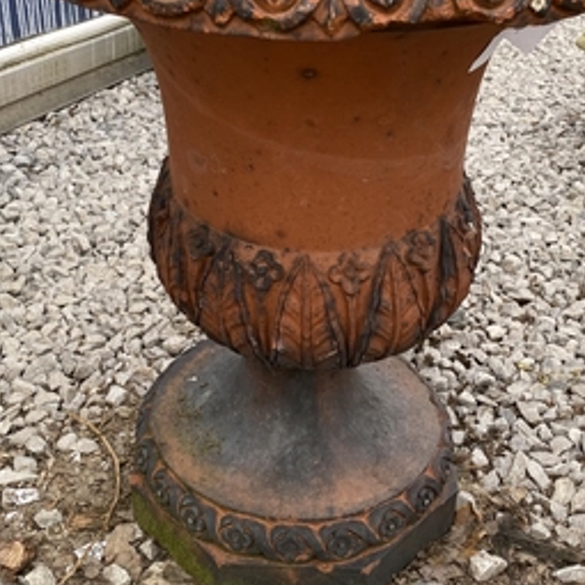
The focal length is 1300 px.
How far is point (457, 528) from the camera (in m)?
1.286
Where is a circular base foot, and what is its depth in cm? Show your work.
Location: (292, 476)
Edge pixels: (136, 464), (455, 492)
Span in pixels = sqrt((455 - 136)**2 + (492 - 464)**2) = 320 px
Physical span ~ 30.4 cm
Depth = focal length * physical span / span in pixels = 1300 * 30.4 / 320 = 123.5 cm
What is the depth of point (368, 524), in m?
1.195
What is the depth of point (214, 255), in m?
1.101
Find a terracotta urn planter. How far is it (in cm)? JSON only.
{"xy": [308, 196], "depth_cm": 104.1}
